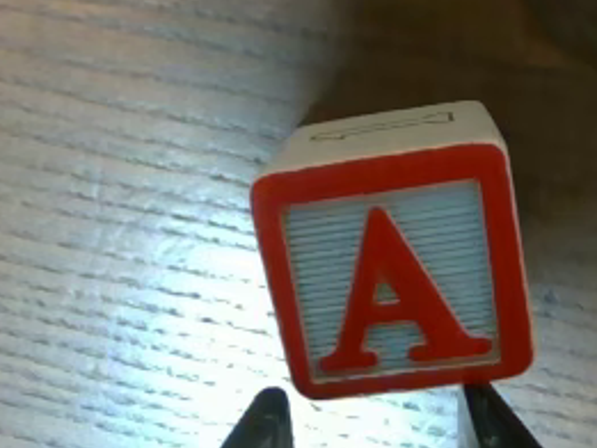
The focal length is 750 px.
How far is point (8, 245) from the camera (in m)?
0.120
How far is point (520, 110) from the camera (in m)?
0.108
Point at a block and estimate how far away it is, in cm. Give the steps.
Position in the image: (380, 193)
Edges: (265, 271), (516, 235)
Apparent size = sqrt((516 - 265)^2 + (271 - 235)^2) = 254 px
Actual size ≈ 2.8 cm
Distance = focal length * actual size / apparent size = 750 * 2.8 / 254 = 8.3 cm
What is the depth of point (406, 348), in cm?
8.4
